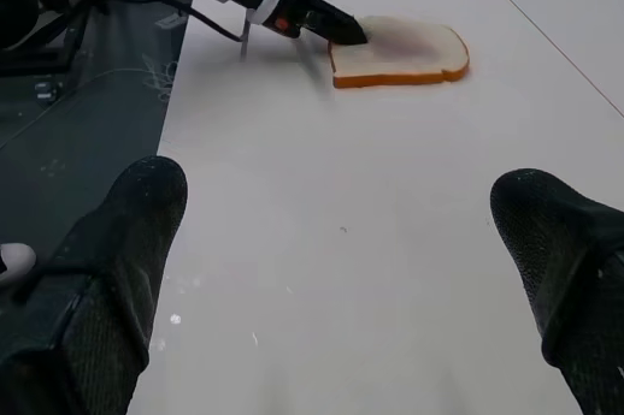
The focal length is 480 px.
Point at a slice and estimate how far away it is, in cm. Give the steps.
Location: (407, 51)
Edges: (330, 54), (466, 46)
Size in the image = sqrt((466 - 330)^2 + (54 - 46)^2) = 136 px
True size ≈ 13.9 cm
Depth = focal length * true size / size in the image = 480 * 13.9 / 136 = 49.1 cm
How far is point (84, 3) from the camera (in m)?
0.373
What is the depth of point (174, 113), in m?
0.385
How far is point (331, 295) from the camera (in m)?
0.264
